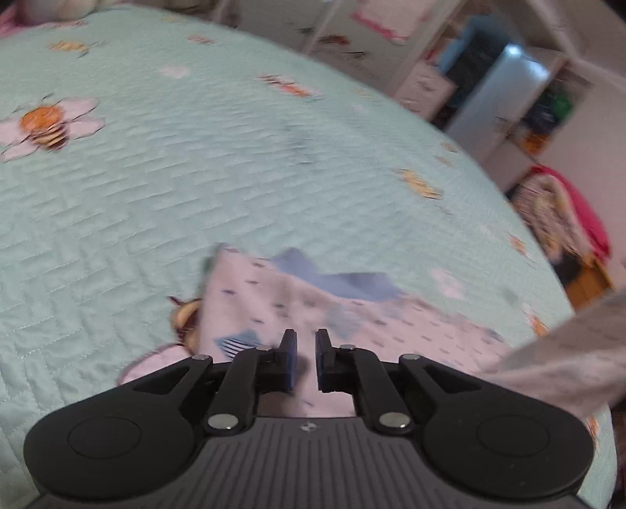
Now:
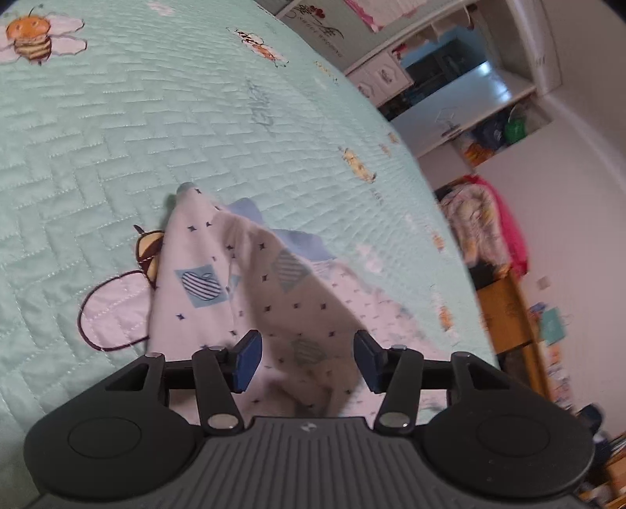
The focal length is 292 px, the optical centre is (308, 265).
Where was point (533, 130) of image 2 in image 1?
[578, 101]
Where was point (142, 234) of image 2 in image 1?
[180, 305]
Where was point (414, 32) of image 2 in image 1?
[438, 35]
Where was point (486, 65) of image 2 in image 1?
[514, 47]
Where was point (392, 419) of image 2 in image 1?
on the gripper
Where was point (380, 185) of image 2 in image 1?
[448, 200]
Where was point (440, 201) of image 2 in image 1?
[513, 202]
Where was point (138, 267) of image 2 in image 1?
[177, 340]
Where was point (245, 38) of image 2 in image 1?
[271, 81]
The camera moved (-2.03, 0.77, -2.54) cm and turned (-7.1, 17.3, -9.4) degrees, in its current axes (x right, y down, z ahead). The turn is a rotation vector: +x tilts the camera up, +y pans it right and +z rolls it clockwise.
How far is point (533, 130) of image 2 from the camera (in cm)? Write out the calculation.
In image 1: (578, 101)
Lens distortion: too large to triangulate
Depth by eye ≈ 193.8 cm
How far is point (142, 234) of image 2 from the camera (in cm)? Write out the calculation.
In image 1: (180, 305)
Lens distortion: too large to triangulate
Depth by eye ≈ 15.3 cm
